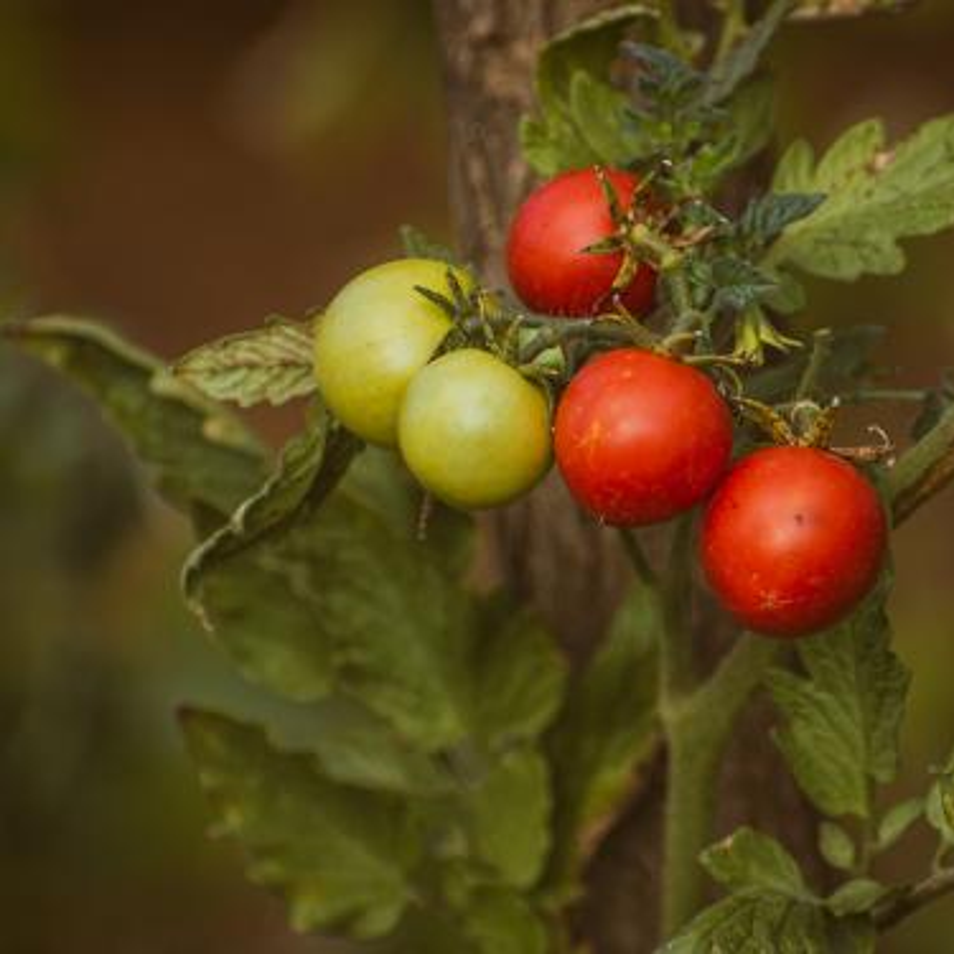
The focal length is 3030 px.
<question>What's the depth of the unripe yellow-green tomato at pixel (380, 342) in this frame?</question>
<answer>45.6 cm</answer>
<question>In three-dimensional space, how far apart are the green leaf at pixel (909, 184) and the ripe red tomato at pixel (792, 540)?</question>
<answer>8.7 cm</answer>
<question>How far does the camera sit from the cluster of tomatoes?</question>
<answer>44.3 cm</answer>
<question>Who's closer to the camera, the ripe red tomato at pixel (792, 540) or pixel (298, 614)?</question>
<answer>the ripe red tomato at pixel (792, 540)</answer>
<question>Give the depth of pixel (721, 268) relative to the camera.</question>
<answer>46.0 cm</answer>
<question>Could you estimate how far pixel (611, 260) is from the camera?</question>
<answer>47.3 cm</answer>
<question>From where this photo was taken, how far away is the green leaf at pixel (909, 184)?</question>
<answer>50.6 cm</answer>
